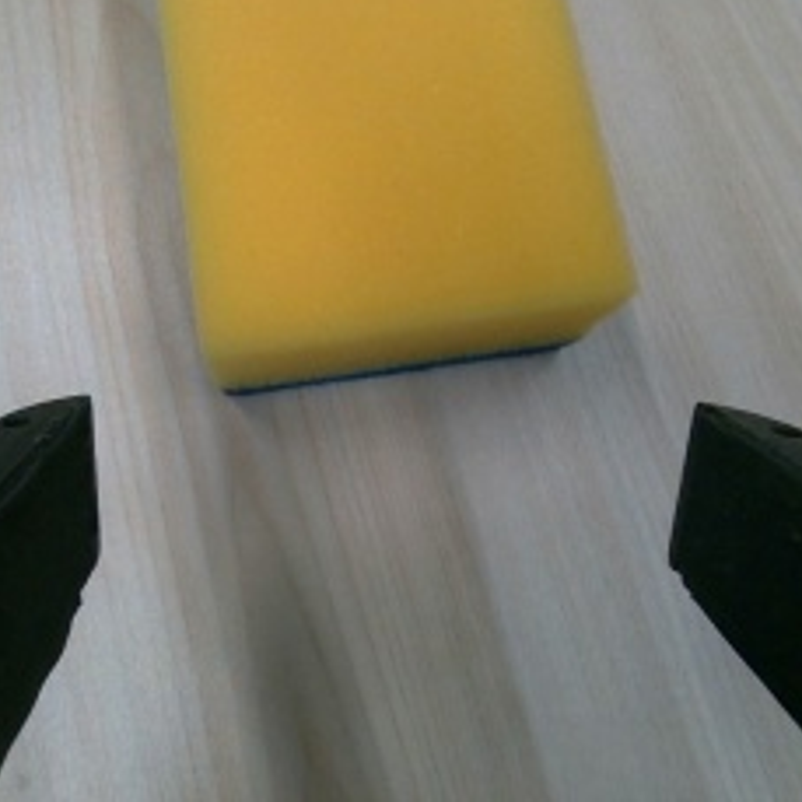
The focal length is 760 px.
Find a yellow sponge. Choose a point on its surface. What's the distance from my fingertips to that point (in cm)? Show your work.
Where the fingertips would meet: pixel (370, 425), depth: about 11.2 cm
Yellow sponge: pixel (408, 243), depth: about 11.8 cm
Forward = object depth - fingertip depth = 11.8 - 11.2 = 0.6 cm
Right of the fingertips: about 0.6 cm
Down from the fingertips: about -2.8 cm
Straight-line distance = sqrt(forward^2 + right^2 + down^2) = sqrt(0.6^2 + 0.6^2 + (-2.8)^2) = 2.9 cm
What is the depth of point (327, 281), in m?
0.117
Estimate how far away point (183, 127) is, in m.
0.124
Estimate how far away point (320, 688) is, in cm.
14.0
